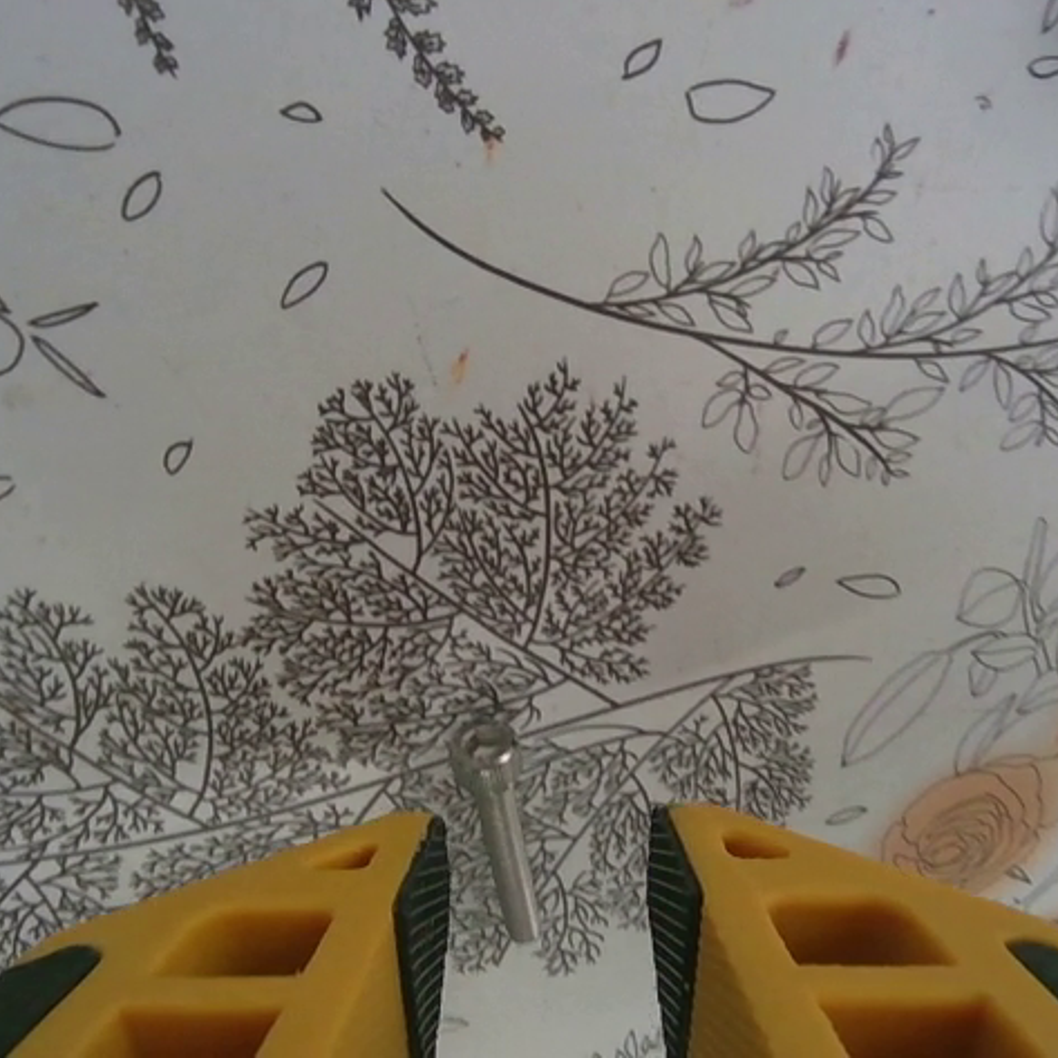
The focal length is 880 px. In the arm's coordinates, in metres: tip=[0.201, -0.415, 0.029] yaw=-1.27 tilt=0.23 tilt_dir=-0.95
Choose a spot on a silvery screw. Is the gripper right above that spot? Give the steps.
Silvery screw: pixel (495, 846)
Going straight down, the gripper lands at: (520, 757)
Error right in the picture ≈ -0.003 m
Error up in the picture ≈ -0.014 m
Picture right, in the arm's axes = (cos(yaw), sin(yaw)) = (cos(-1.27), sin(-1.27)) = (0.296, -0.955)
Picture up, in the arm's axes = (-sin(yaw), cos(yaw)) = (0.955, 0.296)
Move = error right * picture right + error up * picture up = -0.003 * (0.296, -0.955) + (-0.014) * (0.955, 0.296) = (-0.014, -0.001) m
New position = tip + move = (0.201, -0.415) + (-0.014, -0.001) = (0.187, -0.416) m
Length of the move = sqrt((-0.014)^2 + (-0.001)^2) = 0.014 m
Lined up (within 0.02 m)? 0.014 < 0.02, so yes
